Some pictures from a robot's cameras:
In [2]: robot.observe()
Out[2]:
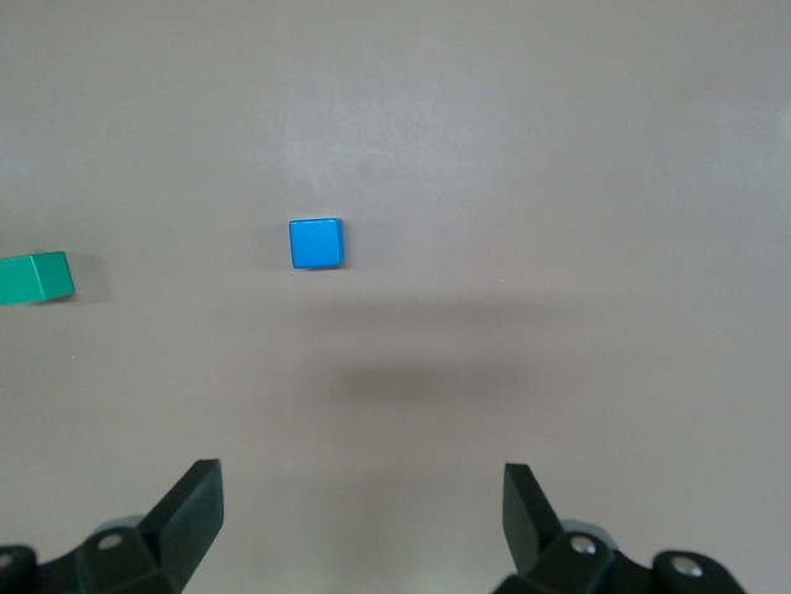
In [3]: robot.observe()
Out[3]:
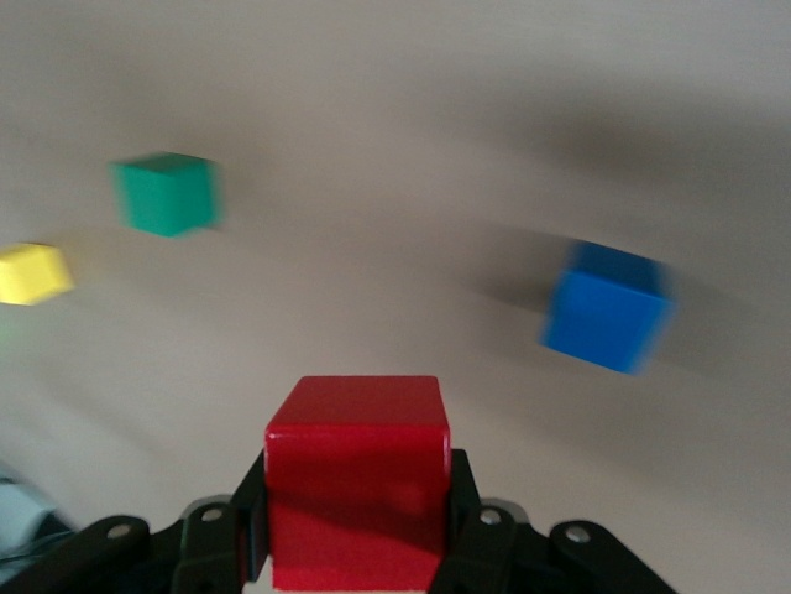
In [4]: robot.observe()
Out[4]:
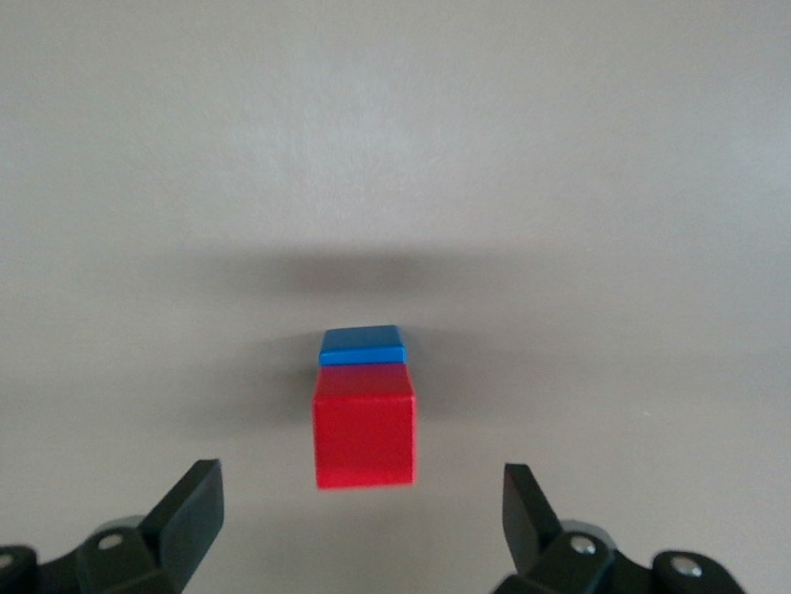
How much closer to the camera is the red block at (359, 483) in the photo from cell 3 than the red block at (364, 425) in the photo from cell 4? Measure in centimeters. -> 9.6
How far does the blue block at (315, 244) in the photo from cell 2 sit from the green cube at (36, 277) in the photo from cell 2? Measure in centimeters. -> 29.9
